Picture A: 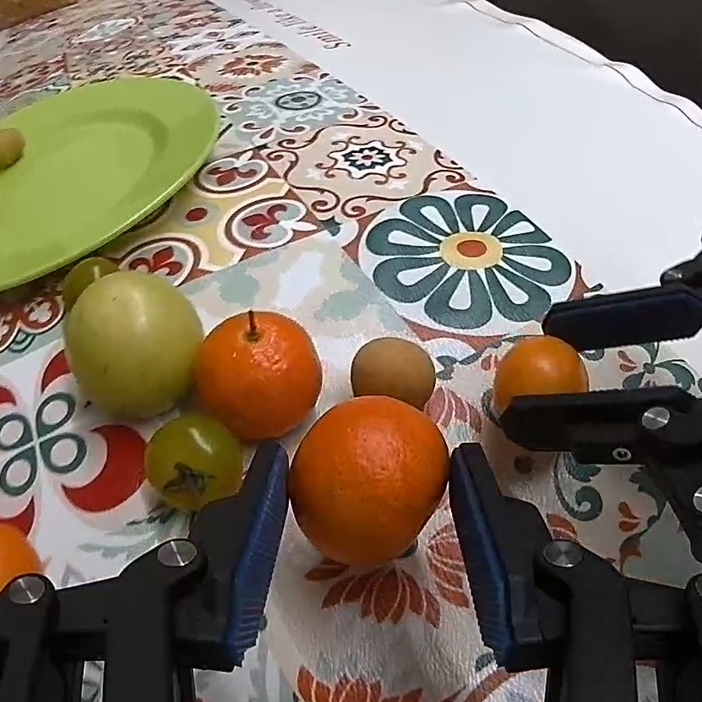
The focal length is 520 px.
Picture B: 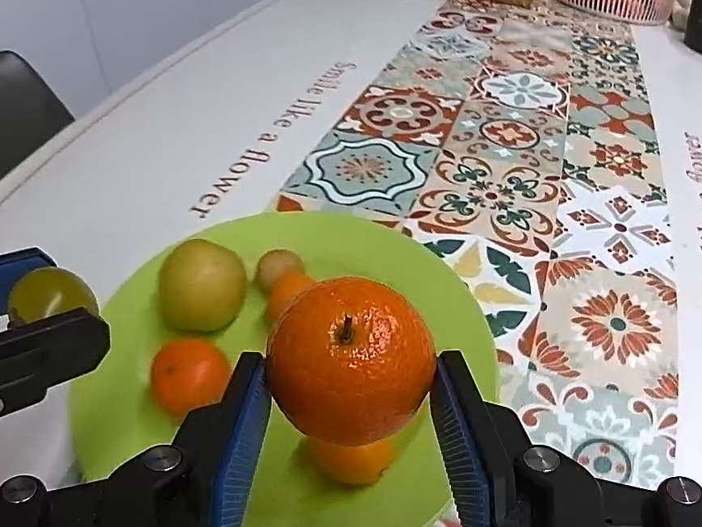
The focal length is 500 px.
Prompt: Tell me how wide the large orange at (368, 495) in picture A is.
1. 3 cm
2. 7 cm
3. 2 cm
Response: 1.

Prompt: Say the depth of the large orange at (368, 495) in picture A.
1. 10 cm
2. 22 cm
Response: 1.

